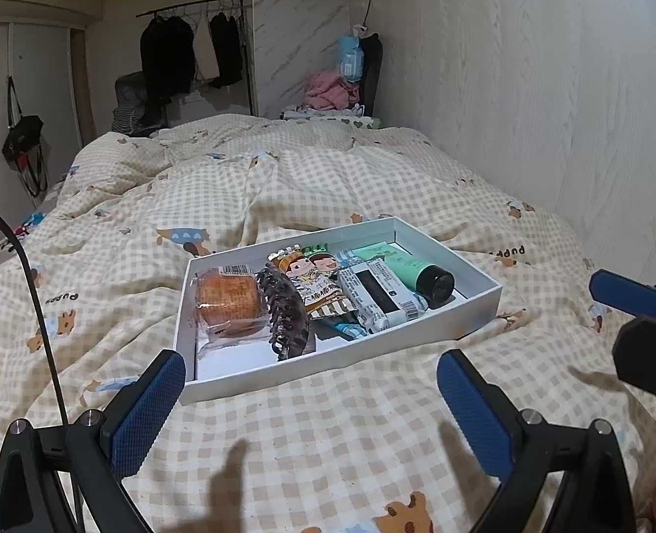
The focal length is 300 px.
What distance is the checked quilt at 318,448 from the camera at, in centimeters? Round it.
About 13 cm.
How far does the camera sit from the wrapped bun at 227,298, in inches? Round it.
About 10 in.
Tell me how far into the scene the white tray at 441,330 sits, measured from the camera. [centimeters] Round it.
About 21 cm.
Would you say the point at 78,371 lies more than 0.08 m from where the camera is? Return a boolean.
True
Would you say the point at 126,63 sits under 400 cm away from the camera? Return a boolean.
True
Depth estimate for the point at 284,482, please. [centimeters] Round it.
About 11 cm.
